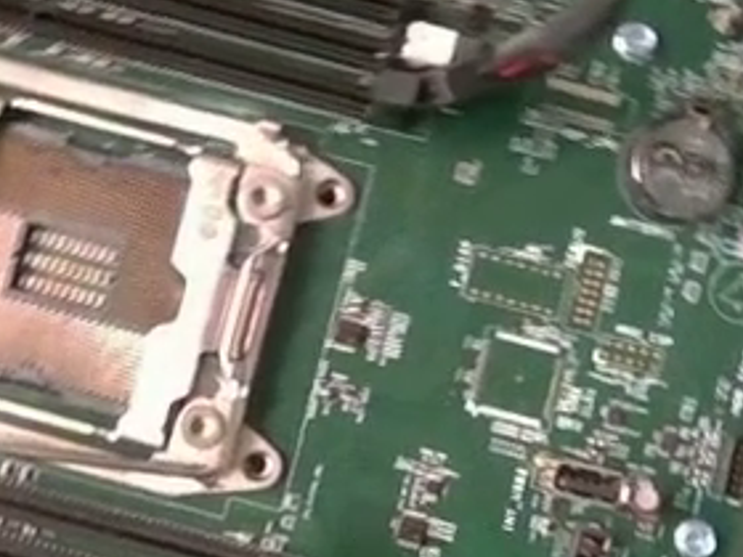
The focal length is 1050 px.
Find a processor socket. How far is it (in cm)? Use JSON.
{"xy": [65, 250], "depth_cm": 21.0}
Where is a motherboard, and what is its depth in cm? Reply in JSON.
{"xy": [25, 316], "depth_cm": 20.8}
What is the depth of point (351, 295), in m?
0.211
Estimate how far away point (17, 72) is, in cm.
21.2
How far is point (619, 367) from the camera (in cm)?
21.0
